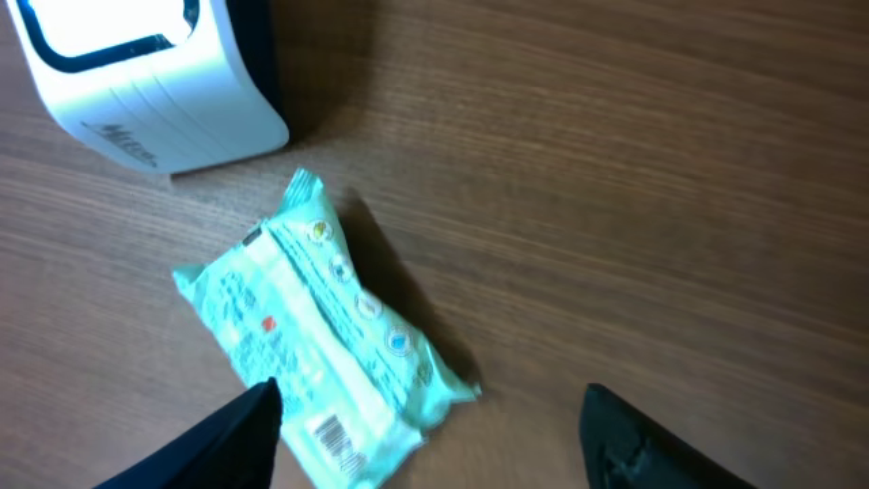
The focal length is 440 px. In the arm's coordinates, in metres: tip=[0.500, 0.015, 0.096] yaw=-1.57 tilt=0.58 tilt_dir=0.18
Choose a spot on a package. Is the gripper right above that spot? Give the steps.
Package: at (306, 332)
Where the gripper would land: (458, 353)
Offset right in the image ~ -0.061 m
Offset up in the image ~ 0.010 m
Image right, in the arm's axes = (cos(yaw), sin(yaw)) = (cos(-1.57), sin(-1.57)) = (0.001, -1.000)
Image up, in the arm's axes = (-sin(yaw), cos(yaw)) = (1.000, 0.001)
Move = offset right * image right + offset up * image up = -0.061 * (0.001, -1.000) + 0.010 * (1.000, 0.001) = (0.010, 0.061) m
Goal = tip + move = (0.500, 0.015) + (0.010, 0.061) = (0.510, 0.076) m
Length of the move = sqrt(0.010**2 + 0.061**2) = 0.062 m
Lined up (within 0.02 m)? 0.062 >= 0.02, so no
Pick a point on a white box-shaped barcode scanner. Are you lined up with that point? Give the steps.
White box-shaped barcode scanner: at (155, 69)
Where the gripper would land: (458, 353)
Offset right in the image ~ -0.114 m
Offset up in the image ~ 0.111 m
Image right, in the arm's axes = (cos(yaw), sin(yaw)) = (cos(-1.57), sin(-1.57)) = (0.001, -1.000)
Image up, in the arm's axes = (-sin(yaw), cos(yaw)) = (1.000, 0.001)
Move = offset right * image right + offset up * image up = -0.114 * (0.001, -1.000) + 0.111 * (1.000, 0.001) = (0.111, 0.114) m
Goal = tip + move = (0.500, 0.015) + (0.111, 0.114) = (0.611, 0.129) m
Length of the move = sqrt(0.111**2 + 0.114**2) = 0.159 m
Lined up (within 0.02 m)? 0.159 >= 0.02, so no
